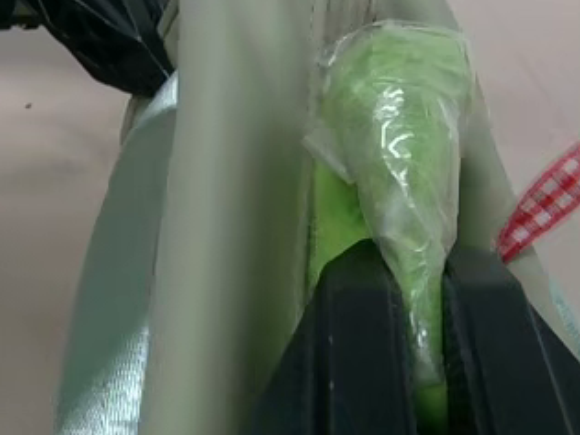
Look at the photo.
the green plush keychain located at (x=390, y=140) depth value	9.1 centimeters
the green plush keychain located at (x=390, y=140) ↔ the surface at (x=254, y=122) distance	2.9 centimeters
the surface at (x=390, y=81) depth estimate	10.0 centimeters
dist the surface at (x=199, y=388) to the surface at (x=490, y=235)	5.1 centimeters
distance from camera to the surface at (x=452, y=224)	8.7 centimeters
the surface at (x=254, y=122)-the surface at (x=199, y=388) closer to camera	the surface at (x=199, y=388)
distance from camera to the surface at (x=351, y=87)	10.4 centimeters
